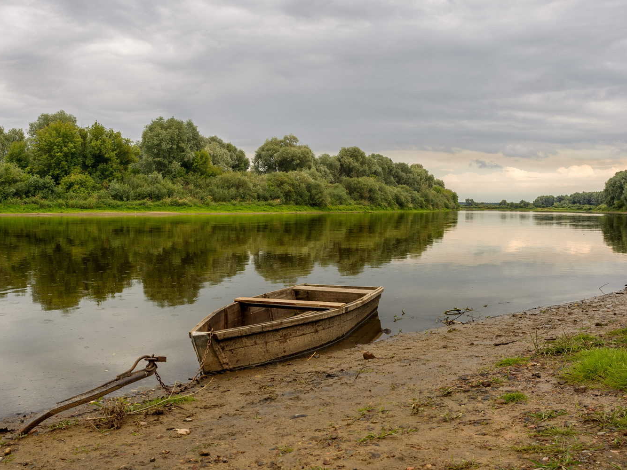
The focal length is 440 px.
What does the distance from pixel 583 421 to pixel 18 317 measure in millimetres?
12206

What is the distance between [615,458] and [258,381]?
16.5ft

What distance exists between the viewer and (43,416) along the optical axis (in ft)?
18.4

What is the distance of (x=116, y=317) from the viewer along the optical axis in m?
11.2

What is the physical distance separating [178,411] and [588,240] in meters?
37.7

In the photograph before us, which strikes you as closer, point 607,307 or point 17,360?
point 17,360

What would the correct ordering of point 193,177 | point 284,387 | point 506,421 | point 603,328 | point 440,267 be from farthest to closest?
point 193,177 → point 440,267 → point 603,328 → point 284,387 → point 506,421

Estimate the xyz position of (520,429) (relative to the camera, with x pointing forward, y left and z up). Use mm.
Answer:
(4929, -2298, -2162)

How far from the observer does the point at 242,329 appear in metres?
7.79

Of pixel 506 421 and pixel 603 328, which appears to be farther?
pixel 603 328

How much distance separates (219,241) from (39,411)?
76.2 ft

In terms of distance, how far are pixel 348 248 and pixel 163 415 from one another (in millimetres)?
21316

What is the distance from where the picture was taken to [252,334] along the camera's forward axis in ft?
26.1

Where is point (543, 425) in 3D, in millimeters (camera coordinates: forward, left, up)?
(4935, -2548, -2115)

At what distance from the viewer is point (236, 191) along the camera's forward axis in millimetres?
75509

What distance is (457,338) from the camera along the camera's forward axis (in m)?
9.89

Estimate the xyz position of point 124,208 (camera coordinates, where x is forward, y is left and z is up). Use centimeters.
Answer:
(6207, 2708, 374)

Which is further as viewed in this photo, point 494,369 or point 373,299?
point 373,299

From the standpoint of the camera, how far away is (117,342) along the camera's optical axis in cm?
928

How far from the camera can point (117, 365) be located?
318 inches

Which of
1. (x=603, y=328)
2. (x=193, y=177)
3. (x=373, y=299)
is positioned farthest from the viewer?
(x=193, y=177)

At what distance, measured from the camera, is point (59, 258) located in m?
19.9

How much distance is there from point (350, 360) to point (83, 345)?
5.54 metres
